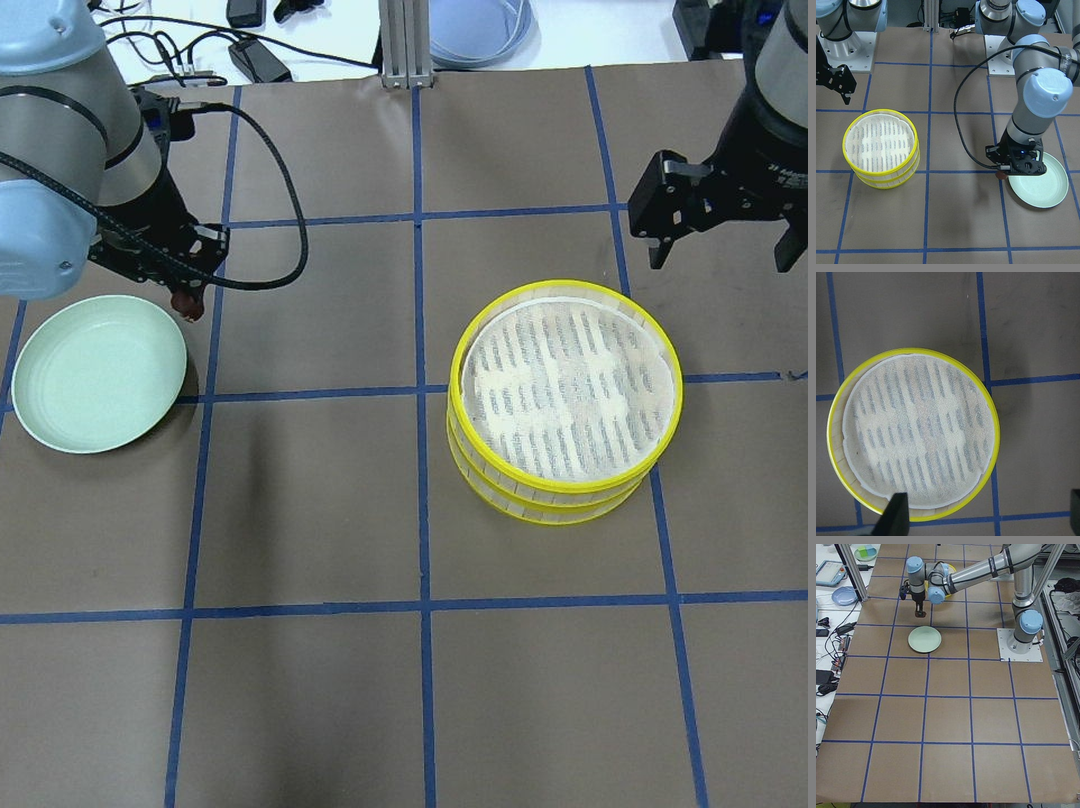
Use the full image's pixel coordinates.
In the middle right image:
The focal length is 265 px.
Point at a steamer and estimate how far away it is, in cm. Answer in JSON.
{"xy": [913, 433], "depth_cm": 38.6}
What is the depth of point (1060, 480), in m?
0.46
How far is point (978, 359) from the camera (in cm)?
44.1
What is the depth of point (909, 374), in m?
0.37
